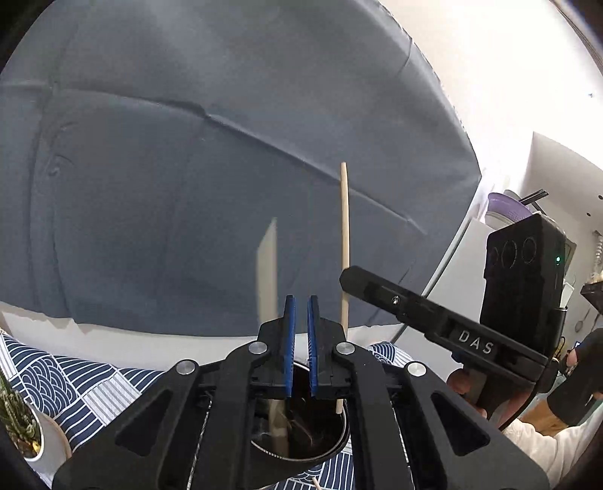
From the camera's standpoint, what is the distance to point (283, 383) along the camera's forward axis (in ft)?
0.205

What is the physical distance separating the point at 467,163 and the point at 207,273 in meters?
0.686

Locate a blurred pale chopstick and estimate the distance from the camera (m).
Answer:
[268,271], 0.334 m

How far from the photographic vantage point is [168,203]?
0.217 meters

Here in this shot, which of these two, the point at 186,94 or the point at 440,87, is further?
the point at 440,87

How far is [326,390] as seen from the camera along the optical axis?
63 millimetres

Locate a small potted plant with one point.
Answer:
(19, 426)

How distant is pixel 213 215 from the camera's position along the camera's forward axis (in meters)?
0.251

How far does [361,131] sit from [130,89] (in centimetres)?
29.1

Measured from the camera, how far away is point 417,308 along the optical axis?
0.107m

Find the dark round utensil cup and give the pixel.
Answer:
(328, 445)

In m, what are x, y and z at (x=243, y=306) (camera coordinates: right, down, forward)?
(-0.089, 0.095, 0.344)

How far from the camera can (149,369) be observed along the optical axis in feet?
0.782

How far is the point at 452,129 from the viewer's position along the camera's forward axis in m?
0.393

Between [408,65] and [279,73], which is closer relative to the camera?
[279,73]

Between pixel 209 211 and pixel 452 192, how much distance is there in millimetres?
586

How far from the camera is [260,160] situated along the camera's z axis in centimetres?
24.6

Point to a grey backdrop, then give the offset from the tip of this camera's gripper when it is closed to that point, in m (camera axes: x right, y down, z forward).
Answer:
(189,189), offset (-0.119, -0.095, 0.091)

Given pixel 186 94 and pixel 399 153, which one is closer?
pixel 186 94

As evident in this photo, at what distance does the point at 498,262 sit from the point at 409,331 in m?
0.790

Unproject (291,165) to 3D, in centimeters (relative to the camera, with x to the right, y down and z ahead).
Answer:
(-1.1, -9.7, 26.8)
